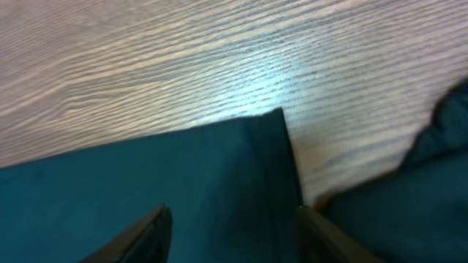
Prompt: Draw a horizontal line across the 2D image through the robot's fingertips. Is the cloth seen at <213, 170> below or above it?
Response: above

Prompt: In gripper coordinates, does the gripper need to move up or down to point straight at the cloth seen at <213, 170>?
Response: down

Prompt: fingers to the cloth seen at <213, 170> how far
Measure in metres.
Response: 0.072 meters

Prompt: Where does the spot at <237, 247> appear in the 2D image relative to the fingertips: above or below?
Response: below

